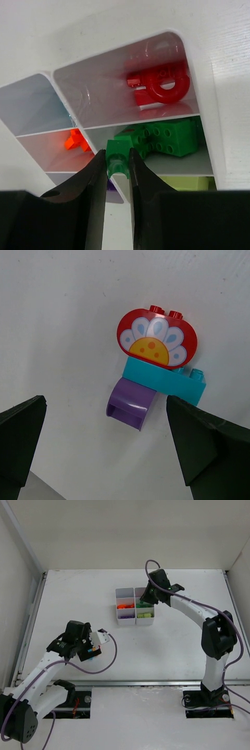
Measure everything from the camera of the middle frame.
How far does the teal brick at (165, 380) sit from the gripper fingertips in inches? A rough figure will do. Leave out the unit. 2
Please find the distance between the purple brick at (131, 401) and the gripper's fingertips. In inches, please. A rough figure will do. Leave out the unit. 1
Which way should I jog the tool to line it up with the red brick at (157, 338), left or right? right
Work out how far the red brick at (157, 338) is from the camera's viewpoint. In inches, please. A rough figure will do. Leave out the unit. 6
